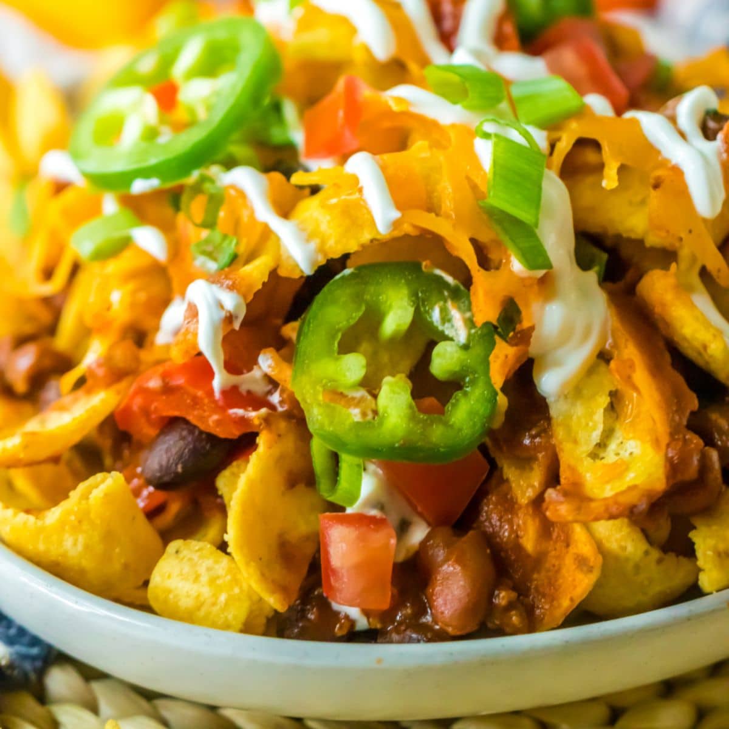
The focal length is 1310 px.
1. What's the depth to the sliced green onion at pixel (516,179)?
Somewhere near 15.9 cm.
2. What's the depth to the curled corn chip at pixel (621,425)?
Somewhere near 15.9 cm.
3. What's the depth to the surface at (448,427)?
Somewhere near 15.8 cm.
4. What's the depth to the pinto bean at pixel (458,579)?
Somewhere near 15.8 cm.
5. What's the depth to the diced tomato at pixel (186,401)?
Somewhere near 17.1 cm.
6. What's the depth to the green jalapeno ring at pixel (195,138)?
Somewhere near 18.6 cm.
